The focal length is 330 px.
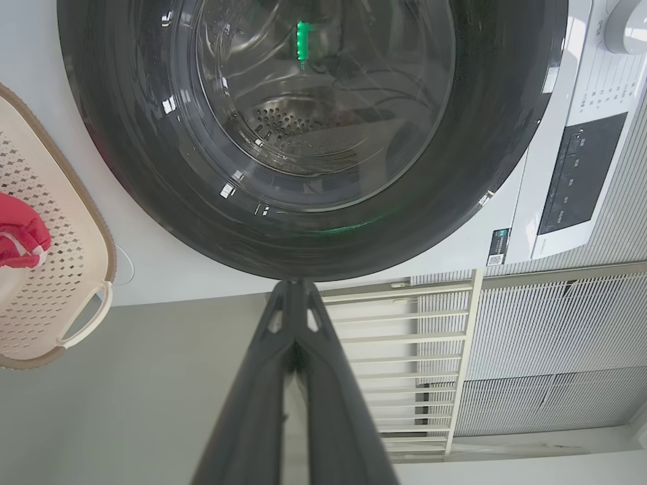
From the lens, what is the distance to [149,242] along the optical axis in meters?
0.460

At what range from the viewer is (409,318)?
165.6 cm

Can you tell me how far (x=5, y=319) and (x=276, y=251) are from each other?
372 mm

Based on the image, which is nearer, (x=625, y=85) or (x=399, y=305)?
(x=625, y=85)

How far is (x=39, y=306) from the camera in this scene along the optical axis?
415 millimetres

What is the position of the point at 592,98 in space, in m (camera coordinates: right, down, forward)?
(0.270, -0.145, 0.347)

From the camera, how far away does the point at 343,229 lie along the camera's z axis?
457 millimetres

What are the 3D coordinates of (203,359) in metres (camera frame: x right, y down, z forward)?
(-0.373, 0.365, 0.978)

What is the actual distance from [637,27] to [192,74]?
0.446m

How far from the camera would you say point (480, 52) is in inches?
12.51

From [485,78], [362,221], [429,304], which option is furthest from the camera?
[429,304]

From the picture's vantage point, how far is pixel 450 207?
1.316ft

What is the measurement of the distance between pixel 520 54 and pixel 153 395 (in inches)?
35.05

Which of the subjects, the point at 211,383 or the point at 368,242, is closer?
the point at 368,242

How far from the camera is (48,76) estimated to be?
1.184ft

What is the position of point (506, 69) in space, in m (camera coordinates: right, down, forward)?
(0.166, -0.158, 0.313)

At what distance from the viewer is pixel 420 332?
1696mm

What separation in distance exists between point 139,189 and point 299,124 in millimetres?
217

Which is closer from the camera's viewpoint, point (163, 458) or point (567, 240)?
point (567, 240)

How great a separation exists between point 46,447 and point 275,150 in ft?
1.874

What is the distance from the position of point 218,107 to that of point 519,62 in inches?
12.20

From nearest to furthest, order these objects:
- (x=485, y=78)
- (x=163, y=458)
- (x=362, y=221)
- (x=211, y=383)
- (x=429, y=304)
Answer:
1. (x=485, y=78)
2. (x=362, y=221)
3. (x=163, y=458)
4. (x=211, y=383)
5. (x=429, y=304)

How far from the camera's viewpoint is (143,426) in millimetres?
680
